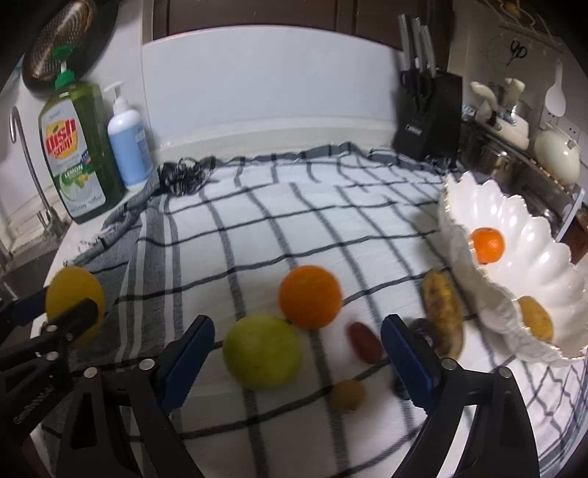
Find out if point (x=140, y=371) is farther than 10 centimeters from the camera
no
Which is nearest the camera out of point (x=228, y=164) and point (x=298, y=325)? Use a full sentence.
Weighing point (x=228, y=164) against point (x=298, y=325) for camera distance, the nearer is point (x=298, y=325).
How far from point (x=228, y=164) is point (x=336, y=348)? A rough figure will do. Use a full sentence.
The actual distance between point (x=336, y=348) and point (x=228, y=164) is close to 31 centimeters.
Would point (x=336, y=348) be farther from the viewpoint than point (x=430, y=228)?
no
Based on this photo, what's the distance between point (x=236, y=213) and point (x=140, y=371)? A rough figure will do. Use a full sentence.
A straight line from point (x=236, y=213) to point (x=140, y=371) would be 21 centimeters long.
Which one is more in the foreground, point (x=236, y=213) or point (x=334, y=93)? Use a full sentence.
Depth-wise, of point (x=236, y=213) and point (x=334, y=93), the nearer is point (x=236, y=213).
